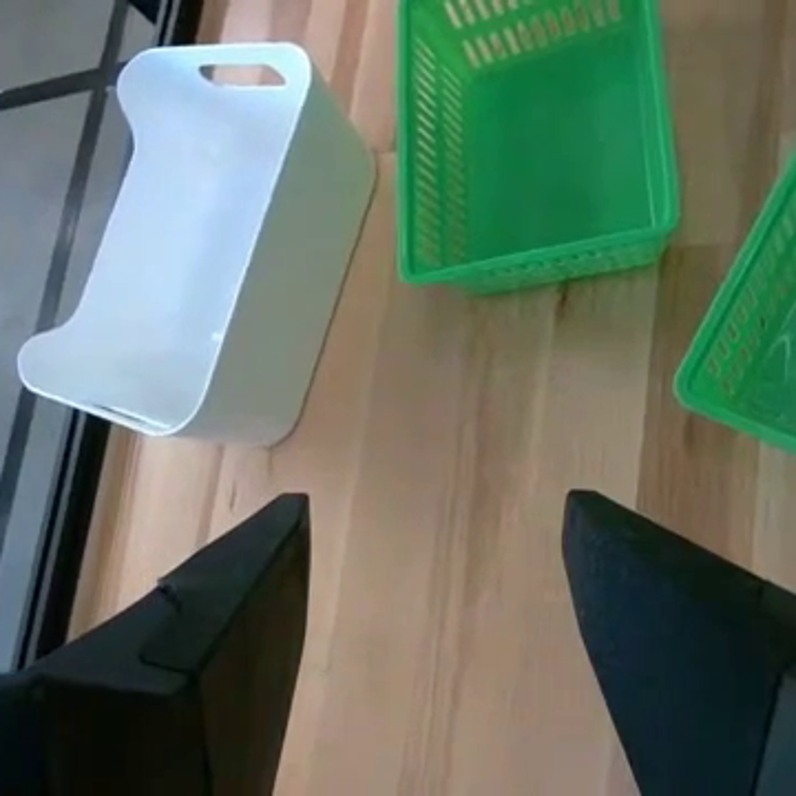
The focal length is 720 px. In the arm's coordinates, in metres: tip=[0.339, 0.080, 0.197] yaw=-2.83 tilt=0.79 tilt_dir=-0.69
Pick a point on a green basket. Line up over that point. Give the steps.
Green basket: at (540, 195)
Spot straight below the gripper: (661, 585)
Error right in the image: about -0.035 m
Error up in the image: about 0.185 m
Image right, in the arm's axes = (cos(yaw), sin(yaw)) = (cos(-2.83), sin(-2.83)) = (-0.952, -0.307)
Image up, in the arm's axes = (-sin(yaw), cos(yaw)) = (0.307, -0.952)
Move = error right * image right + error up * image up = -0.035 * (-0.952, -0.307) + 0.185 * (0.307, -0.952) = (0.090, -0.165) m
Goal = tip + move = (0.339, 0.080) + (0.090, -0.165) = (0.429, -0.085) m
Distance to move = sqrt(0.090^2 + (-0.165)^2) = 0.188 m
Already lined up (within 0.02 m)? 0.188 >= 0.02, so no
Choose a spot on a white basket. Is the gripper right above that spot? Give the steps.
White basket: at (182, 352)
Spot straight below the gripper: (661, 585)
Error right in the image: about -0.262 m
Error up in the image: about 0.145 m
Image right, in the arm's axes = (cos(yaw), sin(yaw)) = (cos(-2.83), sin(-2.83)) = (-0.952, -0.307)
Image up, in the arm's axes = (-sin(yaw), cos(yaw)) = (0.307, -0.952)
Move = error right * image right + error up * image up = -0.262 * (-0.952, -0.307) + 0.145 * (0.307, -0.952) = (0.294, -0.058) m
Goal = tip + move = (0.339, 0.080) + (0.294, -0.058) = (0.633, 0.022) m
Distance to move = sqrt(0.294^2 + (-0.058)^2) = 0.300 m
Lined up (within 0.02 m)? 0.300 >= 0.02, so no
